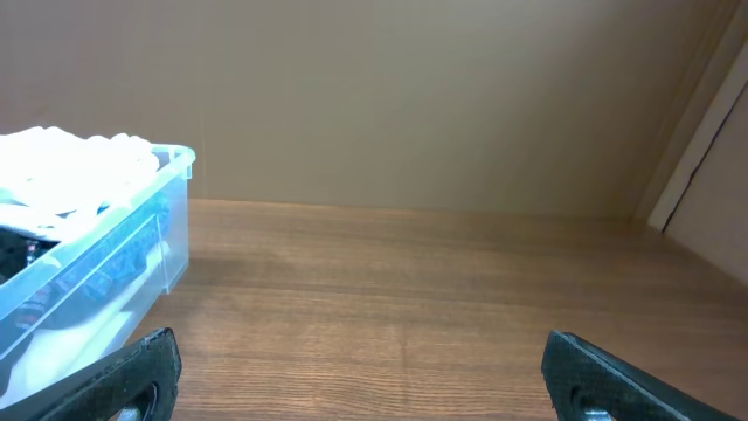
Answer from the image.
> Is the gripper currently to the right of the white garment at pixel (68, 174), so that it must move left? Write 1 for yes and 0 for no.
1
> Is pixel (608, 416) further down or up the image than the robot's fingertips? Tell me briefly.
In the image, pixel (608, 416) appears further down.
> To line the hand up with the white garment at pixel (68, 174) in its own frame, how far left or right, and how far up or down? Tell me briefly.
You'd move 26.1 cm to the left and 3.6 cm down.
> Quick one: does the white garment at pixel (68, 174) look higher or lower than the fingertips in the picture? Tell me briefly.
The white garment at pixel (68, 174) is higher in the picture.
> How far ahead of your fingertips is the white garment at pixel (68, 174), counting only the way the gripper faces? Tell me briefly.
It's 23.1 cm.
